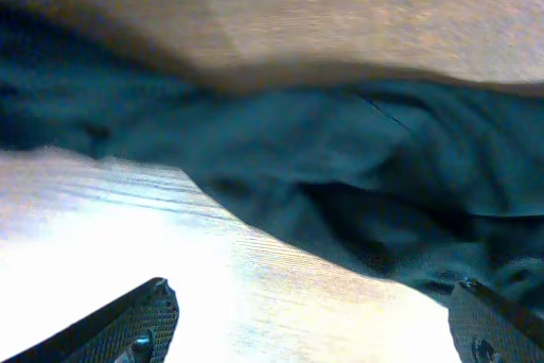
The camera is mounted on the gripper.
**How far should I advance the hand so its fingertips are level with the dark garment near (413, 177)? Tell me briefly.**
Estimated 12.5 centimeters.

**Q: lateral offset of the dark garment from the end effector's fingertips. Tell me briefly.**
Estimate: 6.3 centimeters right.

